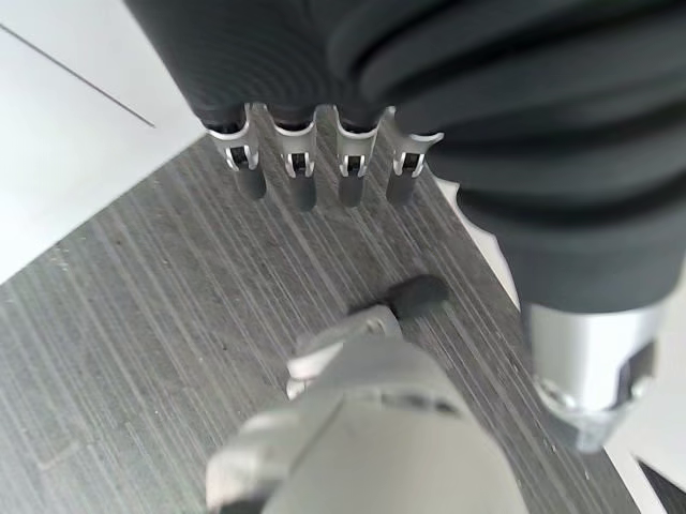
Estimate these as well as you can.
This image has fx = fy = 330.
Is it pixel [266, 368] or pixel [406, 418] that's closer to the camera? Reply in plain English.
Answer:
Pixel [406, 418] is nearer the lens.
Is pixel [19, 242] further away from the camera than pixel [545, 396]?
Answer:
yes
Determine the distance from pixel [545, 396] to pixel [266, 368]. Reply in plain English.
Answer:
About 23.2 inches, straight-line.
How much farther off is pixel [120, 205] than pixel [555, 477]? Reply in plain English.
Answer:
Just about 3.7 inches.
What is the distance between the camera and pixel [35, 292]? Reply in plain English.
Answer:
Close to 27.5 inches.
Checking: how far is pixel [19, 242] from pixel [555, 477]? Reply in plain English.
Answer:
~42.4 inches
